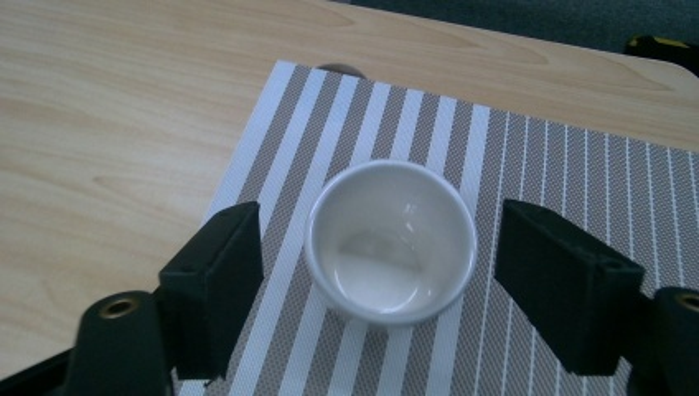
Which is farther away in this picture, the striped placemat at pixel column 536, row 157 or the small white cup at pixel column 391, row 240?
striped placemat

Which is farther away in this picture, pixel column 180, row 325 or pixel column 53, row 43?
pixel column 53, row 43

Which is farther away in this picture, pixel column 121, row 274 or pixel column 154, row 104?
pixel column 154, row 104

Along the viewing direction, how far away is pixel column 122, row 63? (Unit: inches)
10

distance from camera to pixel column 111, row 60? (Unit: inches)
10

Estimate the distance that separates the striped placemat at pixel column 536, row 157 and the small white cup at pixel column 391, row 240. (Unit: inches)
5

